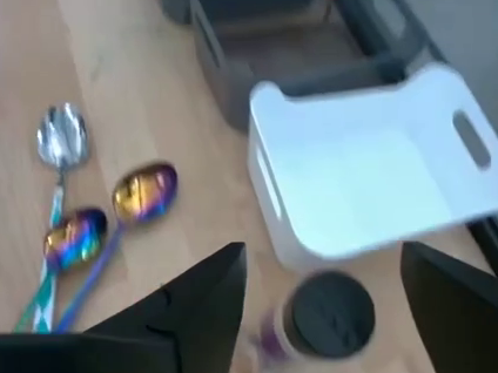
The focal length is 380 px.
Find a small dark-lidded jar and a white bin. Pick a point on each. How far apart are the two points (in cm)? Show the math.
Small dark-lidded jar: at (332, 313), depth ≈ 18.6 cm
White bin: at (379, 164), depth ≈ 36.4 cm
Offset across the image ≈ 10.9 cm
Depth offset = 36.4 - 18.6 = 17.8 cm
Total distance = sqrt(offset across the image^2 + depth offset^2) = sqrt(10.9^2 + 17.8^2) = 20.9 cm
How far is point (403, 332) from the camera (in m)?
0.304
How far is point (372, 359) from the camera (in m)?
0.289
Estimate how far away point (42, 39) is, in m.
0.349
